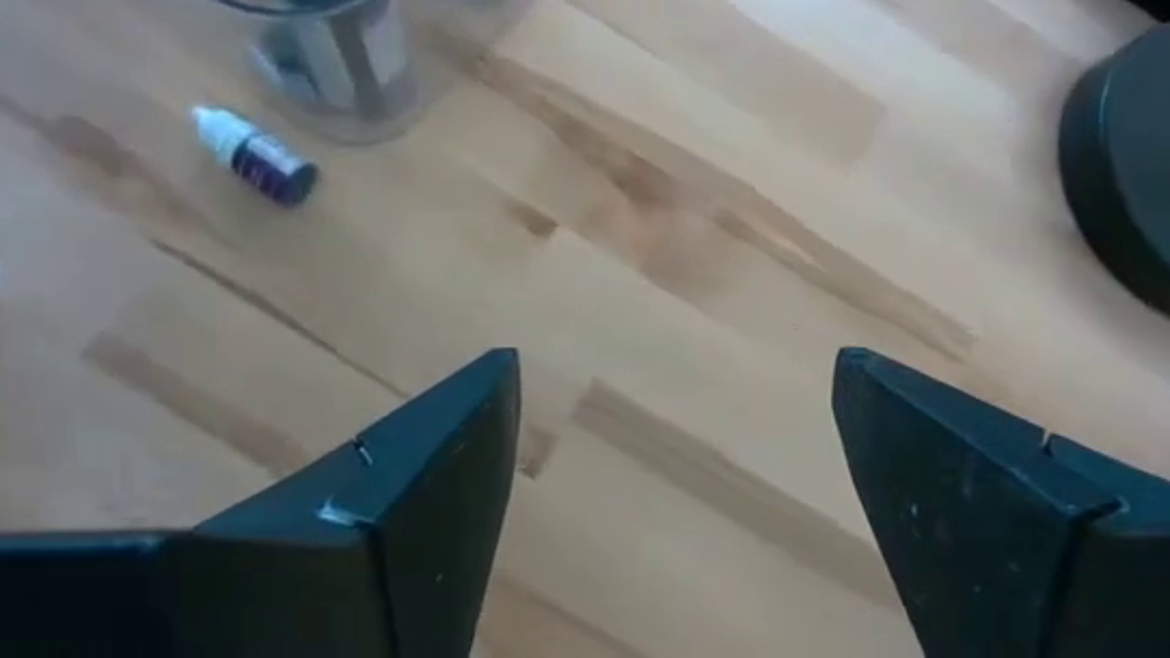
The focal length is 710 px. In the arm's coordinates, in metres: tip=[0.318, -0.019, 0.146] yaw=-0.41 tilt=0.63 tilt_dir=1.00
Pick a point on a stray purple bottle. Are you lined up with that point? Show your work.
Stray purple bottle: at (257, 154)
Spot straight below the gripper: (605, 430)
Error right in the image: about -0.129 m
Error up in the image: about 0.093 m
Image right, in the arm's axes = (cos(yaw), sin(yaw)) = (cos(-0.41), sin(-0.41)) = (0.917, -0.399)
Image up, in the arm's axes = (-sin(yaw), cos(yaw)) = (0.399, 0.917)
Move = error right * image right + error up * image up = -0.129 * (0.917, -0.399) + 0.093 * (0.399, 0.917) = (-0.081, 0.137) m
Target = tip + move = (0.318, -0.019) + (-0.081, 0.137) = (0.237, 0.118) m
Distance to move = sqrt((-0.081)^2 + 0.137^2) = 0.159 m
Lined up (within 0.02 m)? 0.159 >= 0.02, so no
